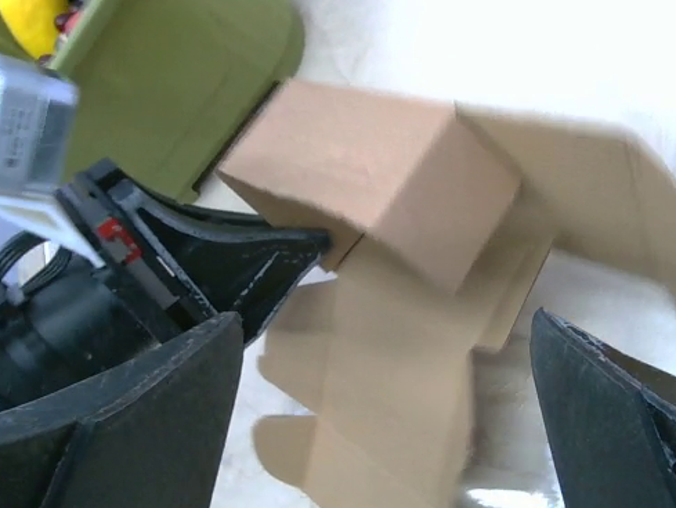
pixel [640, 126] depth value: 0.288 m
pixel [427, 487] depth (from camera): 0.288 m
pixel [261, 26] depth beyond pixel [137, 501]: 0.326 m
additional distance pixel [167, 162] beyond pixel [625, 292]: 0.176 m
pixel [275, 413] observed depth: 0.408 m
